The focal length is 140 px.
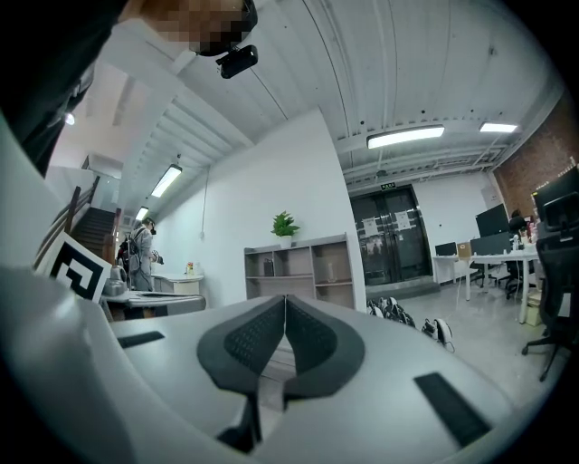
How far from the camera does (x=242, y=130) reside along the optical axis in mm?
1564

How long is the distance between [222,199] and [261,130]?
1.09 m

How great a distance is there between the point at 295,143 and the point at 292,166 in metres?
0.30

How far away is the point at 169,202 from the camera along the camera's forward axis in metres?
2.85

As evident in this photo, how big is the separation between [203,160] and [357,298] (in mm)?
2770

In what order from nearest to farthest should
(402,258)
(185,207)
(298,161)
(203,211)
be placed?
1. (298,161)
2. (203,211)
3. (185,207)
4. (402,258)

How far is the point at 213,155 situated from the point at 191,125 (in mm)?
628

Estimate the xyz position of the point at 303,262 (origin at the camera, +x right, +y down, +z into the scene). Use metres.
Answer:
(0.111, 0.265, 1.074)

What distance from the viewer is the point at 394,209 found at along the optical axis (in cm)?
306.4

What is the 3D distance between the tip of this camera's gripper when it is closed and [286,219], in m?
0.93

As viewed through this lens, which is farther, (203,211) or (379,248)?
(379,248)

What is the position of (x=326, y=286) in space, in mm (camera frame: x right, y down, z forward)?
(273, 430, 959)

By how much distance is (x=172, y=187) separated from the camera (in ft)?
7.75

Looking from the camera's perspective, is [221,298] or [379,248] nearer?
[221,298]

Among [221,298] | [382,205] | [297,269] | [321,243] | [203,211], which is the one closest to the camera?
[321,243]

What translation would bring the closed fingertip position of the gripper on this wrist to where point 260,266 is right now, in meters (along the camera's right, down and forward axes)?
(-0.265, 0.292, 1.110)

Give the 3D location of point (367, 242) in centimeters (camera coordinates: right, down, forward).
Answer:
(203.2, 34.0, 326.3)

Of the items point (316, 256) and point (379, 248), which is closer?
point (316, 256)

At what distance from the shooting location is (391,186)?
250.8 centimetres

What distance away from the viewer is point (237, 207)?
1526 mm

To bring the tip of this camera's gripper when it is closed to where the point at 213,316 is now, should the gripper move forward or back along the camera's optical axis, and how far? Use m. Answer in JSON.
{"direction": "back", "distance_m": 0.044}

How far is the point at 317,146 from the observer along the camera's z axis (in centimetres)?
120.7

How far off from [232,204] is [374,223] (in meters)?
3.37

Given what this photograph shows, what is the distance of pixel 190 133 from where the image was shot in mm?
1390

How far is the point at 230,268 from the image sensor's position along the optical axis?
4.663 ft

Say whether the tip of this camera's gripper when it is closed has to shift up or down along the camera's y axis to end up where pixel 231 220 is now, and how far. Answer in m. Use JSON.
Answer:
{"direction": "up", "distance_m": 0.155}

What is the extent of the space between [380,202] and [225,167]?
3704 mm
